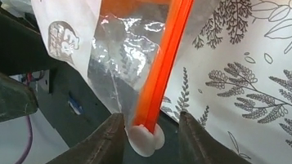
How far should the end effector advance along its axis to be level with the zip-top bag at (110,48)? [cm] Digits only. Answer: 1.5
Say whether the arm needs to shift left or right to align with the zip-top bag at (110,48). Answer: left
